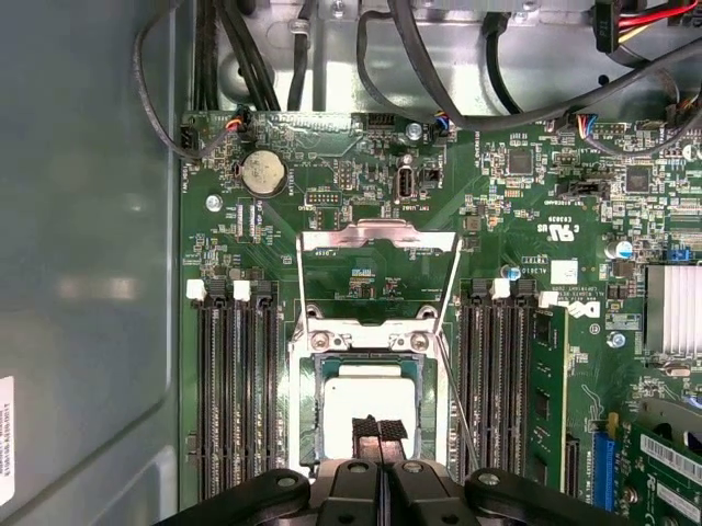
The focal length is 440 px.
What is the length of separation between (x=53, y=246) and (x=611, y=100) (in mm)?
251

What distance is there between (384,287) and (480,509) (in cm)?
11.6

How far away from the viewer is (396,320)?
7.66 inches

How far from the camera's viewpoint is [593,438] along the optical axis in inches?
8.23

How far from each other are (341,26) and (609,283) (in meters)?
0.183

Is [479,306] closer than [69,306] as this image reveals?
No

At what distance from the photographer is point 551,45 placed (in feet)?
0.721

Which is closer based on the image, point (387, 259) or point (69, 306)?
point (69, 306)

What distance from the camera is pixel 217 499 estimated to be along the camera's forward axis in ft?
0.309

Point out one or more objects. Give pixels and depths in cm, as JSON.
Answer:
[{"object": "cpu", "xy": [368, 400], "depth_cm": 19.8}]

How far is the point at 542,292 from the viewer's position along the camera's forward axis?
18.8 cm

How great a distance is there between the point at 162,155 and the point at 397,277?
0.119 meters

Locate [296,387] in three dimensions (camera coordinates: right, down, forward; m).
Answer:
(-0.026, 0.056, 0.204)

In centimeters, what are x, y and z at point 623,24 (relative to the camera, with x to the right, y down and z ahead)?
(10.8, -9.7, 17.0)

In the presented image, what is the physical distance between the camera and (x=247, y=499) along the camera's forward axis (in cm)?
9.4

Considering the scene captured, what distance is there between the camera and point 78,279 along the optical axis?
130 mm

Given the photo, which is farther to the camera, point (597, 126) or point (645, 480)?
point (597, 126)

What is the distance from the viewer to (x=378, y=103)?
0.714ft
